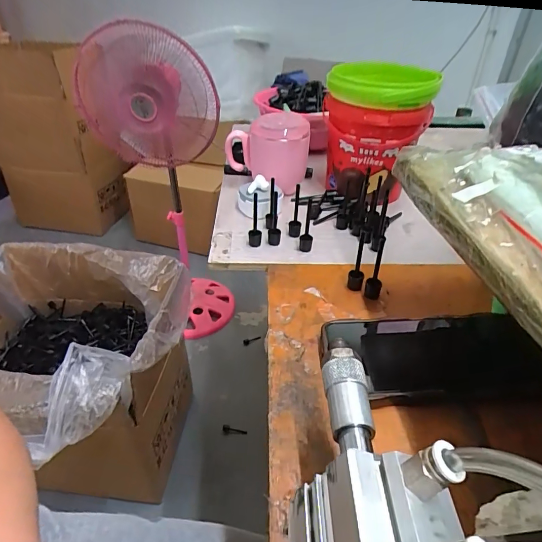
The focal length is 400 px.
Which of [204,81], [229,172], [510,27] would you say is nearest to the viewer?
[229,172]

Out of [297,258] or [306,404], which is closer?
[306,404]

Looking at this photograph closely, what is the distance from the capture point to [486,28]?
1389 millimetres

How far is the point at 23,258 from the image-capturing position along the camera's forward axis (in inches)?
37.14

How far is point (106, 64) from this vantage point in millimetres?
948

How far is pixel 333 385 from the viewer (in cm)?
21.7

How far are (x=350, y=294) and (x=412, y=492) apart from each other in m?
0.245

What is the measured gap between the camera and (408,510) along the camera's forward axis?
0.145m

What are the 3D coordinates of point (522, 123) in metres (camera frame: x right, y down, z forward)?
(0.243, -0.142, 0.387)

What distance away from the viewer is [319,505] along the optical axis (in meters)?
0.168

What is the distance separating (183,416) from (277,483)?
85.8 cm

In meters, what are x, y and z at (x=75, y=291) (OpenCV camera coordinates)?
(-0.482, 0.051, 0.987)

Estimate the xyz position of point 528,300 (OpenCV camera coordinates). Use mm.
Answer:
(115, 13, 179)

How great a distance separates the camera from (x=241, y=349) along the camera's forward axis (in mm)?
1277

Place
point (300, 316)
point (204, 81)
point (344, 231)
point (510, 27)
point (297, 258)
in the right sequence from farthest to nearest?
point (510, 27) > point (204, 81) > point (344, 231) > point (297, 258) > point (300, 316)

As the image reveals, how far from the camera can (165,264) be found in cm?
87.2

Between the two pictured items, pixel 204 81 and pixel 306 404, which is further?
pixel 204 81

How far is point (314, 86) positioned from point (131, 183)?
109.2 centimetres

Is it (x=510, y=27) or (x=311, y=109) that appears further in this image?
(x=510, y=27)

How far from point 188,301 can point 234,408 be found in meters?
0.448

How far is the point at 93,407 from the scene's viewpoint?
58.1 centimetres

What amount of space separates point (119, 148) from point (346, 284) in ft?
2.848

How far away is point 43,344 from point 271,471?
806mm
